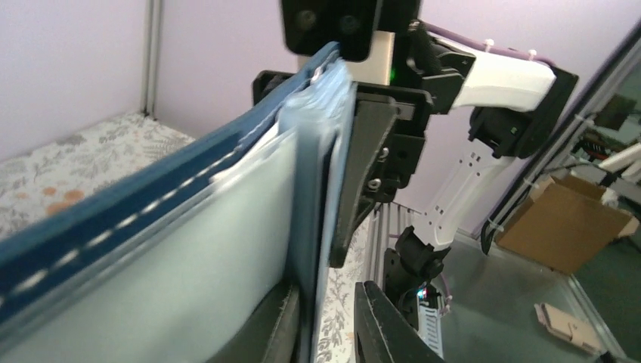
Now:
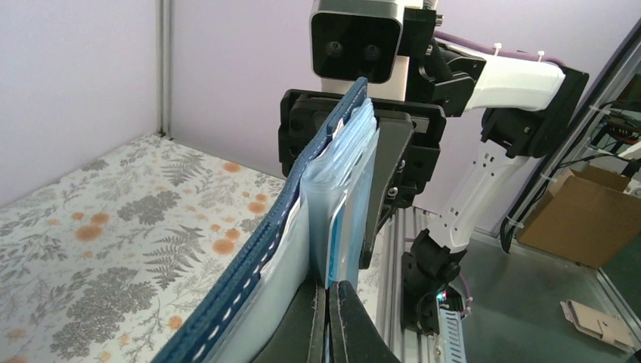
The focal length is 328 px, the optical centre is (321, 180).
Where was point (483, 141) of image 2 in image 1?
[470, 139]
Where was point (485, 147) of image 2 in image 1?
[472, 146]
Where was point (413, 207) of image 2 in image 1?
[397, 205]
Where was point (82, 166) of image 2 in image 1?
[57, 140]
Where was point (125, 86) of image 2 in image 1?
[110, 60]
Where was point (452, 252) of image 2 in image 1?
[435, 250]
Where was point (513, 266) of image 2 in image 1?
[491, 268]
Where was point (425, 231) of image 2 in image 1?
[410, 227]
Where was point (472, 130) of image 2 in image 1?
[461, 131]
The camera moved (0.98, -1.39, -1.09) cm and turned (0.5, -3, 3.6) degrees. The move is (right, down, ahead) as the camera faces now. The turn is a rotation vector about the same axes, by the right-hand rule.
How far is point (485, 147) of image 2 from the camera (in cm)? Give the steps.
Same point in image 1: (472, 146)
Lens distortion: small
Without the rotation = (472, 146) rotated by (-0.5, 3, -3.6) degrees = (491, 138)
Shift in y = 138 - 147 = -9 px, too small to triangulate
Estimated depth: about 49.4 cm
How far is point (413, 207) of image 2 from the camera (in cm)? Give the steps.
Same point in image 1: (397, 205)
Lens distortion: small
Without the rotation = (397, 205) rotated by (-0.5, 3, -3.6) degrees = (417, 203)
Shift in x = 417 - 413 = 4 px, too small to triangulate
Estimated depth: about 93.4 cm
